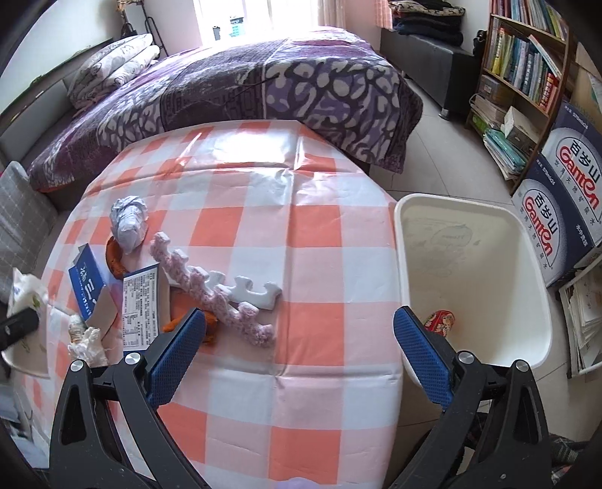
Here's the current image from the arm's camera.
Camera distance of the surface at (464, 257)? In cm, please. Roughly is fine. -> The depth is 33 cm.
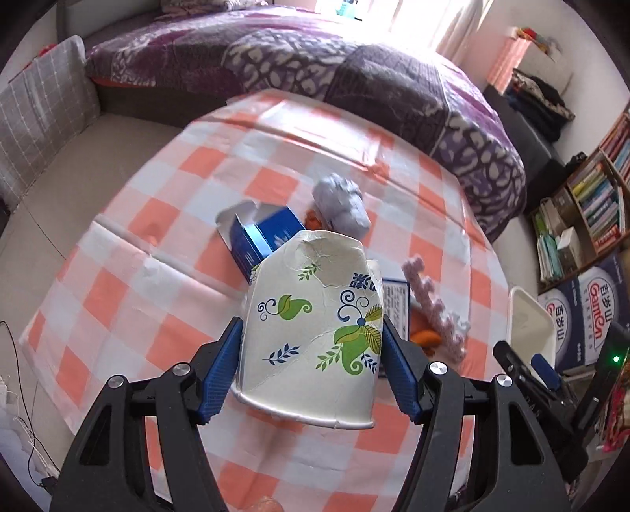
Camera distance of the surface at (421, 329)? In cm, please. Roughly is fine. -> The depth is 26 cm.
